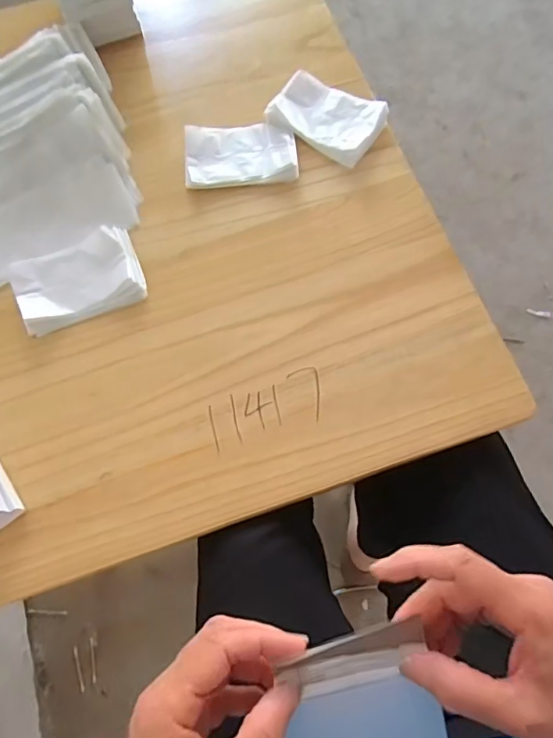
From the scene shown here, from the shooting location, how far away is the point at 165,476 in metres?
0.493

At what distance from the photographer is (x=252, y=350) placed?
530mm

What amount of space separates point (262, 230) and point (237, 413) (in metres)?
0.208

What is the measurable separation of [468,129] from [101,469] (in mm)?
1128

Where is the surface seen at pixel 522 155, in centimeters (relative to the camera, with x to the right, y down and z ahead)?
(54.6, -47.5, 114.0)

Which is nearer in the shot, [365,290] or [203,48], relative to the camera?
[365,290]

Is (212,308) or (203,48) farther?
(203,48)

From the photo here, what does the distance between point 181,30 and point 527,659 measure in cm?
75.7

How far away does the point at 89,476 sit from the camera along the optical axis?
49.4cm

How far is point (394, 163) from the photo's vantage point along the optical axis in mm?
593

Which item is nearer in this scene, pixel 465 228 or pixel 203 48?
pixel 203 48

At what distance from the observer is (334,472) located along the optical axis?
485 mm

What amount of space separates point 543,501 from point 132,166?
0.830 meters

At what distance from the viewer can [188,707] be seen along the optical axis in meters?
0.243

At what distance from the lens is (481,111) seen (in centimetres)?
118.4

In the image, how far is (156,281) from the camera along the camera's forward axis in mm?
556

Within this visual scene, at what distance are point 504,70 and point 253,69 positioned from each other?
83.5cm

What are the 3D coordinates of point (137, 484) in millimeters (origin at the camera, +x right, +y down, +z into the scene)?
(-133, 110, 490)

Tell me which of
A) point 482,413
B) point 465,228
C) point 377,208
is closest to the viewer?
point 482,413

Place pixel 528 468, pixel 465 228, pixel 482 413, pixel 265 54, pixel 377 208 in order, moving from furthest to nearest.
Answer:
pixel 465 228, pixel 528 468, pixel 265 54, pixel 377 208, pixel 482 413

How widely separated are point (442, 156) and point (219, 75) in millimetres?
693

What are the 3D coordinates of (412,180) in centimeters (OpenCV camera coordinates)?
(15.6, -21.6, 58.8)

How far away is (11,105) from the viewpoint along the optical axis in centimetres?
55.3
